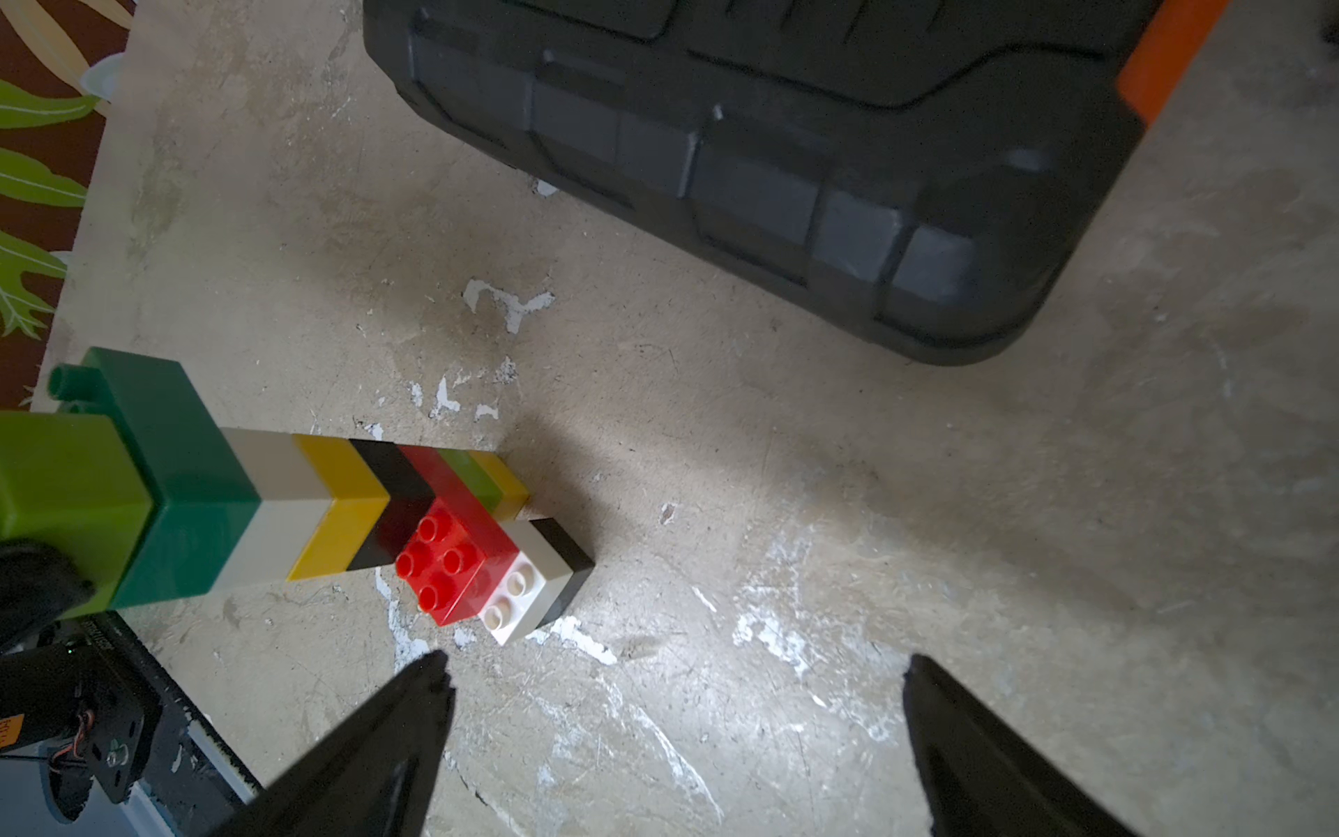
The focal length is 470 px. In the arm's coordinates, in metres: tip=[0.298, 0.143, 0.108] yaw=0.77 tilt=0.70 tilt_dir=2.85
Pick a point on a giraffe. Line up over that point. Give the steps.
Giraffe: pixel (325, 507)
Where the gripper would land: (763, 587)
Gap right in the image: about -0.111 m
Gap up in the image: about 0.029 m
Image right, in the arm's axes = (cos(yaw), sin(yaw)) = (cos(0.77), sin(0.77)) = (0.718, 0.696)
Image up, in the arm's axes = (-sin(yaw), cos(yaw)) = (-0.696, 0.718)
Move = gap right * image right + gap up * image up = -0.111 * (0.718, 0.696) + 0.029 * (-0.696, 0.718) = (-0.100, -0.056) m
Target = tip + move = (0.298, 0.143) + (-0.100, -0.056) = (0.198, 0.087) m
Length of the move = sqrt((-0.100)^2 + (-0.056)^2) = 0.115 m
Lined up before moving (within 0.02 m)? 0.115 >= 0.02, so no
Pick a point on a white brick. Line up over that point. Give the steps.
White brick: pixel (518, 591)
Where the gripper would land: (763, 587)
Gap right in the image: about -0.081 m
Gap up in the image: about 0.000 m
Image right, in the arm's axes = (cos(yaw), sin(yaw)) = (cos(0.77), sin(0.77)) = (0.718, 0.696)
Image up, in the arm's axes = (-sin(yaw), cos(yaw)) = (-0.696, 0.718)
Move = gap right * image right + gap up * image up = -0.081 * (0.718, 0.696) + 0.000 * (-0.696, 0.718) = (-0.058, -0.056) m
Target = tip + move = (0.298, 0.143) + (-0.058, -0.056) = (0.240, 0.087) m
Length of the move = sqrt((-0.058)^2 + (-0.056)^2) = 0.081 m
Lined up before moving (within 0.02 m)? 0.081 >= 0.02, so no
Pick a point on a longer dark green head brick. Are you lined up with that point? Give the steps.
Longer dark green head brick: pixel (180, 464)
Where the gripper would land: (763, 587)
Gap right in the image: about -0.119 m
Gap up in the image: about 0.041 m
Image right, in the arm's axes = (cos(yaw), sin(yaw)) = (cos(0.77), sin(0.77)) = (0.718, 0.696)
Image up, in the arm's axes = (-sin(yaw), cos(yaw)) = (-0.696, 0.718)
Move = gap right * image right + gap up * image up = -0.119 * (0.718, 0.696) + 0.041 * (-0.696, 0.718) = (-0.114, -0.053) m
Target = tip + move = (0.298, 0.143) + (-0.114, -0.053) = (0.184, 0.090) m
Length of the move = sqrt((-0.114)^2 + (-0.053)^2) = 0.126 m
Lined up (within 0.02 m)? 0.126 >= 0.02, so no
